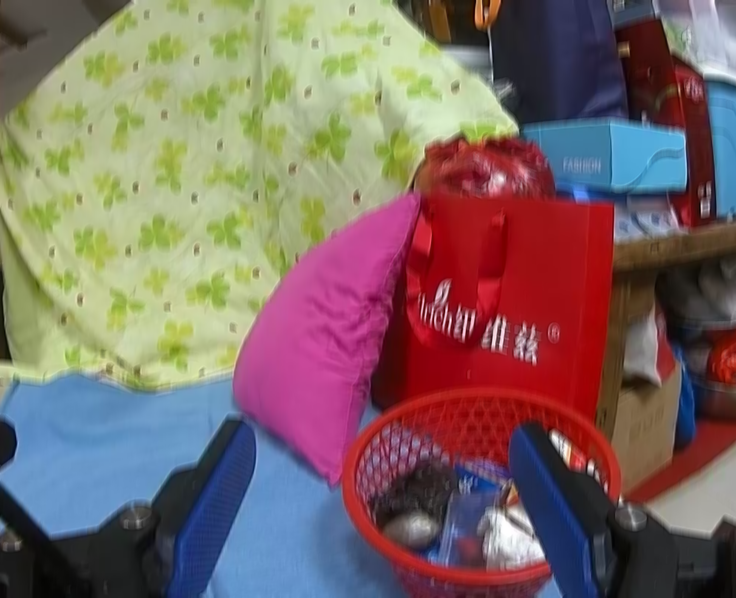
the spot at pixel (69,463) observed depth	63.7 cm
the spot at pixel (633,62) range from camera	68.6 cm
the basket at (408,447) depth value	45.7 cm
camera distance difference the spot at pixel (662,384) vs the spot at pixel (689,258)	17.7 cm
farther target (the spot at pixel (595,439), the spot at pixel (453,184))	the spot at pixel (453,184)
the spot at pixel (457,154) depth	64.1 cm
